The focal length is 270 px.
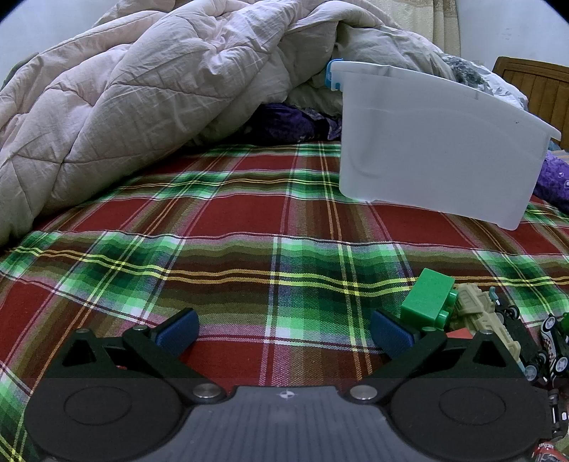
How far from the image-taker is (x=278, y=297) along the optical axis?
154 mm

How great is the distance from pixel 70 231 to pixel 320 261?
0.272 meters

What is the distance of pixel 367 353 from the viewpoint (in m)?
0.121

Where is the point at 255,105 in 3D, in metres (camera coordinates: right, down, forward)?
(-0.052, -0.260, 0.422)

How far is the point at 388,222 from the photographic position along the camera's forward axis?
0.743 ft

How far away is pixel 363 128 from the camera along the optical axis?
0.221 m

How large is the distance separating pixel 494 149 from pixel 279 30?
15.69 inches

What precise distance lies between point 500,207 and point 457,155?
0.089 meters

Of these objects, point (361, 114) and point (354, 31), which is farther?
point (354, 31)

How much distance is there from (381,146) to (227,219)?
0.161 m

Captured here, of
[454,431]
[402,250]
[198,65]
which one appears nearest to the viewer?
[454,431]

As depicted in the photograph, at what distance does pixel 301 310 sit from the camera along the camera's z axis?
5.74 inches

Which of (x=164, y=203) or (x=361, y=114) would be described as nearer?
(x=361, y=114)

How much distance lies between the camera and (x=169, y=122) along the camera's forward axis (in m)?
0.328

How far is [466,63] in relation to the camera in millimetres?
446

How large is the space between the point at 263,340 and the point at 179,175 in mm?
301

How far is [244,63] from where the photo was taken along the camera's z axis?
340 mm

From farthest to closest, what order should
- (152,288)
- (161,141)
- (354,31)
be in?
(354,31) → (161,141) → (152,288)

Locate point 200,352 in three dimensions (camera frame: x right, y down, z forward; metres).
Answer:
(-0.042, 0.052, 0.122)

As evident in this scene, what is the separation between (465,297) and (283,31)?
0.496 m

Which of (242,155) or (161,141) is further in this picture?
(242,155)

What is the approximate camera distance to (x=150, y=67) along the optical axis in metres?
0.262

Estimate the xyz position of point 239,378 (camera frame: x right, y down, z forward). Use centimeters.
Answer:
(-2.1, 5.9, 11.1)
